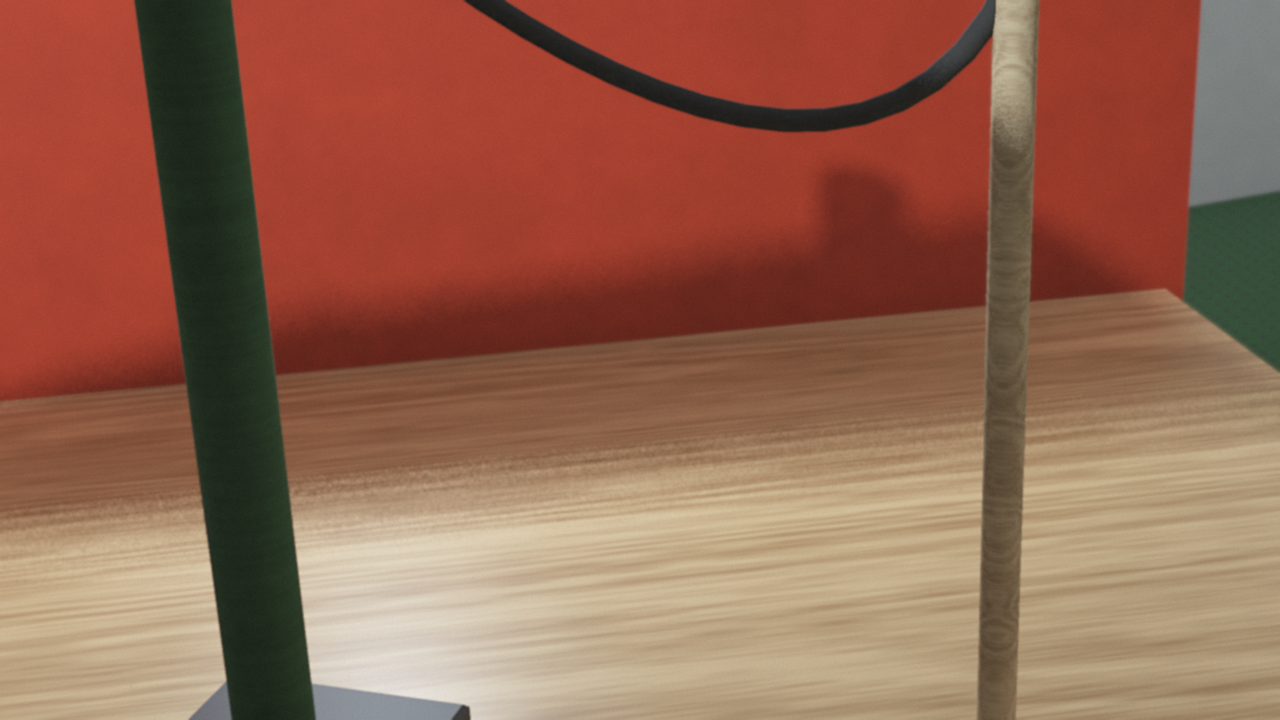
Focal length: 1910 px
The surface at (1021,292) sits 54.4 centimetres from the camera.
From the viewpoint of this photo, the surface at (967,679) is 76.4 centimetres away.
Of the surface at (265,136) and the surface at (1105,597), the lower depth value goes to the surface at (1105,597).
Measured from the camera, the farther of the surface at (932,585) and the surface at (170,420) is the surface at (170,420).
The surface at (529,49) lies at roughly 107.6 centimetres from the camera.
